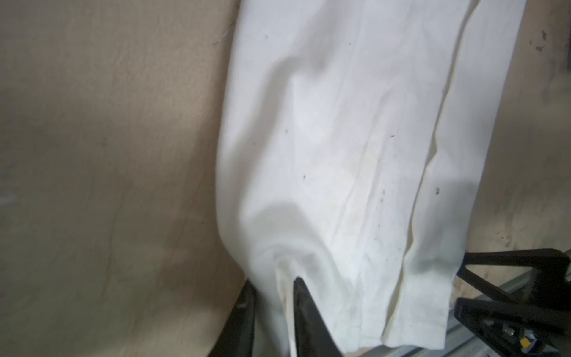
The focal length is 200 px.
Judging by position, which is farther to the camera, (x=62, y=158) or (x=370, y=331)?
(x=370, y=331)

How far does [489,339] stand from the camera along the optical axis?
135mm

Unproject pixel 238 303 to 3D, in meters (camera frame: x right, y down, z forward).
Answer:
(-0.014, 0.047, 0.076)

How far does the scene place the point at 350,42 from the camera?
0.114m

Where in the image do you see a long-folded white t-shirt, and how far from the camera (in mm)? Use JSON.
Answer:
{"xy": [356, 139], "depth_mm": 124}

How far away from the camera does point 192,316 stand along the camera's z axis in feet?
0.351

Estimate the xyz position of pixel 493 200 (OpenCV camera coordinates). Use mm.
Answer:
(260, 30, 236)

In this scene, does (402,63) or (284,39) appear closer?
(284,39)

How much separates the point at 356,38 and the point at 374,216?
106mm

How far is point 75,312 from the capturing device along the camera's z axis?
0.282ft

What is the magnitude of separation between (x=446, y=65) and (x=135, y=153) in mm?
228

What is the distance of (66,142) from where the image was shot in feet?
0.256

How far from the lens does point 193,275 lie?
10.4 cm

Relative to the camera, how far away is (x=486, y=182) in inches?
8.70

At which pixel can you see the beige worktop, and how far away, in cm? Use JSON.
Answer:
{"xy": [107, 155], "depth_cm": 8.4}

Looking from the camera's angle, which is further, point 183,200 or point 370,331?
point 370,331

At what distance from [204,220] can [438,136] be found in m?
0.193

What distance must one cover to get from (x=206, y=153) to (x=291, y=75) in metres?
0.055

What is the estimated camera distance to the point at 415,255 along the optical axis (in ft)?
0.538
